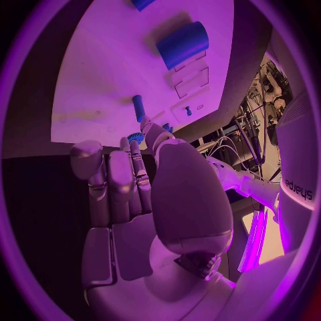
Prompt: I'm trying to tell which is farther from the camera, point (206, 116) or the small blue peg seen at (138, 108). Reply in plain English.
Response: Comparing point (206, 116) with the small blue peg seen at (138, 108), the object at greater depth is point (206, 116).

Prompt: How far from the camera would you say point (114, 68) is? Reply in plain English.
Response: From where the picture was taken, point (114, 68) is about 95 millimetres away.

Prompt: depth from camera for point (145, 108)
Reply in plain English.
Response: Measured from the camera, point (145, 108) is 196 millimetres away.

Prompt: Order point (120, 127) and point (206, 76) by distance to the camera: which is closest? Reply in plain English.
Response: Of point (120, 127) and point (206, 76), the camera is closer to point (206, 76).

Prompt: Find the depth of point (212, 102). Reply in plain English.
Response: The camera depth at point (212, 102) is 248 millimetres.

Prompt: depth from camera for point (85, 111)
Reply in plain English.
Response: The camera depth at point (85, 111) is 132 millimetres.

